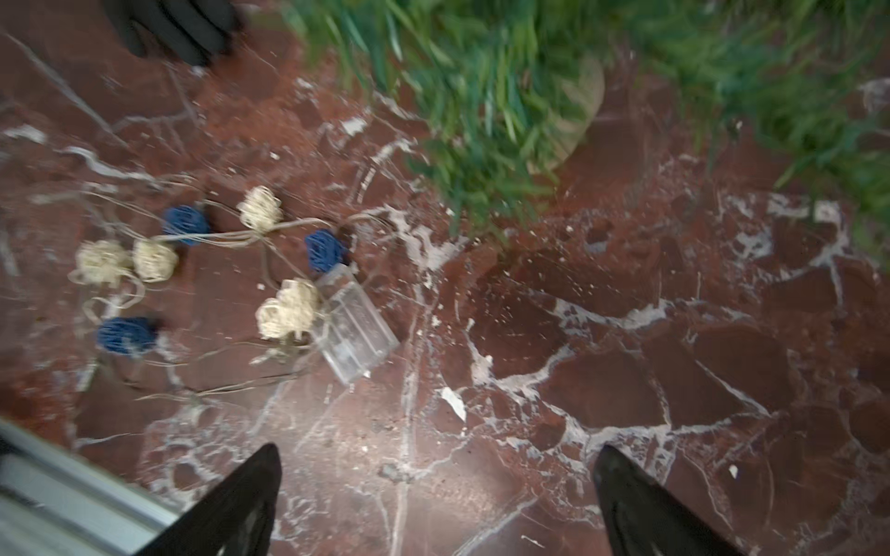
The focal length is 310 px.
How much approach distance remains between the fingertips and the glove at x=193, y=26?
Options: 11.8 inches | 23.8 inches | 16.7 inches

11.8 inches

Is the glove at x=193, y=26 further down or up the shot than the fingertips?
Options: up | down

up

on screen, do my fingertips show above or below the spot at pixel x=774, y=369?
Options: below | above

below

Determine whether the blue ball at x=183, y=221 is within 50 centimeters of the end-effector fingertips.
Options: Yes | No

Yes

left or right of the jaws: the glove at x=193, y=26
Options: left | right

left

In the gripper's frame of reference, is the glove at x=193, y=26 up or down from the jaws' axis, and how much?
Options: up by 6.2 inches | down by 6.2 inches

up by 6.2 inches

